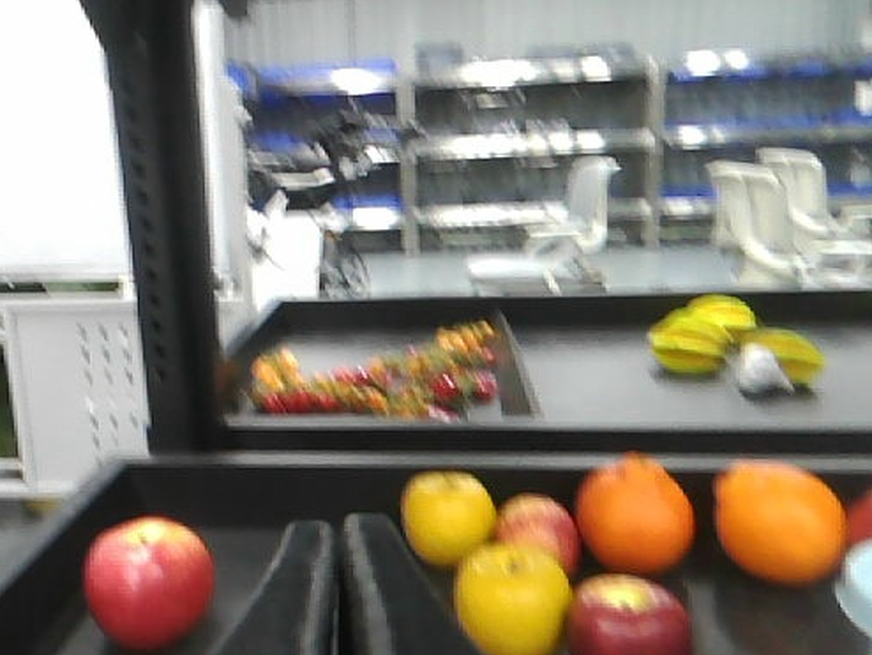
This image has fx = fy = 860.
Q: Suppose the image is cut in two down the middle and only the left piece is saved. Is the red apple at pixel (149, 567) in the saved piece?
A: yes
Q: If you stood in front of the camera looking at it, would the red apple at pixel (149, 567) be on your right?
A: yes
